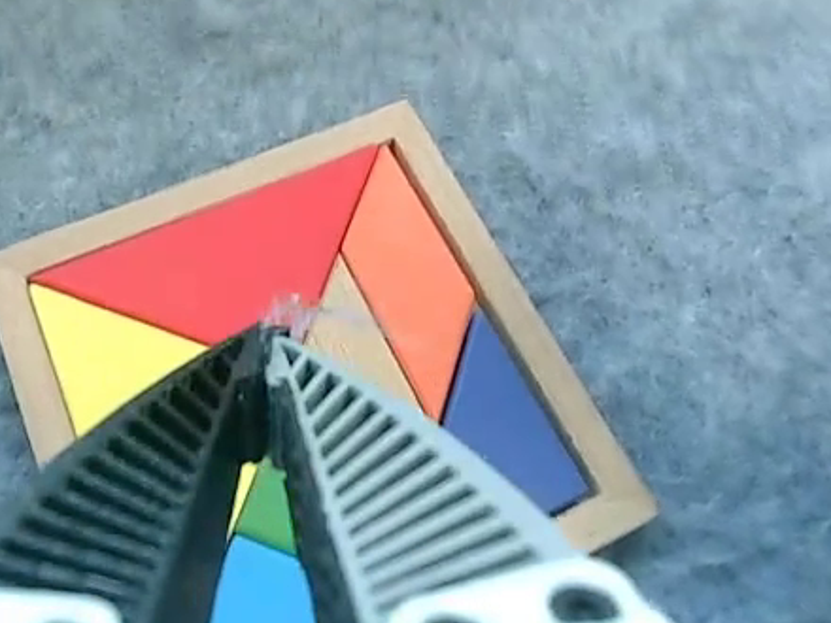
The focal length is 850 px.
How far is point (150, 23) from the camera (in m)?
0.27
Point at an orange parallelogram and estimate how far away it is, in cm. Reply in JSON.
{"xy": [408, 276], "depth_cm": 21.6}
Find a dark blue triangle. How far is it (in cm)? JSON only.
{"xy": [514, 414], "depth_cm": 20.0}
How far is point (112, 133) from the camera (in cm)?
24.8
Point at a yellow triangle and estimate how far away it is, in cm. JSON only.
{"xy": [99, 355], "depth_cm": 20.5}
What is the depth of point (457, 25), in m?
0.27
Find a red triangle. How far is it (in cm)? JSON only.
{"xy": [221, 255], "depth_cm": 21.8}
